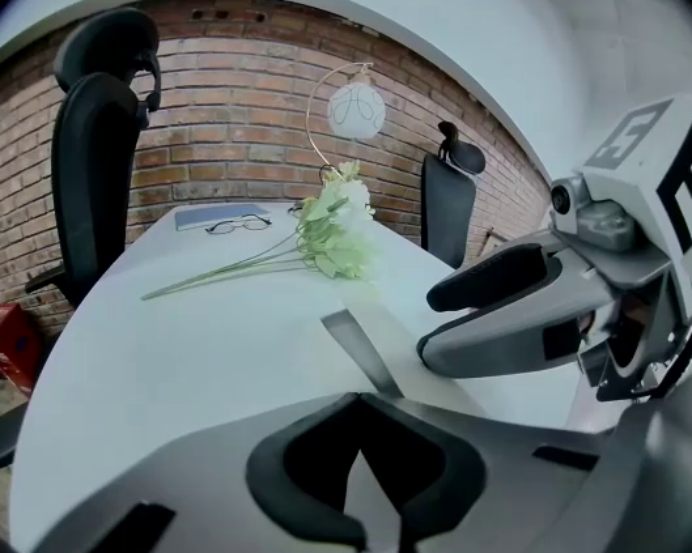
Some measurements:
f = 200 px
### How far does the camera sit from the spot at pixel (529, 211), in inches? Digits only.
61.3

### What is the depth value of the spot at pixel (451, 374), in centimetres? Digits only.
8.1

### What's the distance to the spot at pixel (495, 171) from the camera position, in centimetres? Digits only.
106.2

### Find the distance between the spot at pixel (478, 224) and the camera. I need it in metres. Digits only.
1.261

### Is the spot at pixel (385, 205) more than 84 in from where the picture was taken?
No

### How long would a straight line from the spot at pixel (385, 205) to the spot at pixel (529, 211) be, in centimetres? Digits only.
189.4

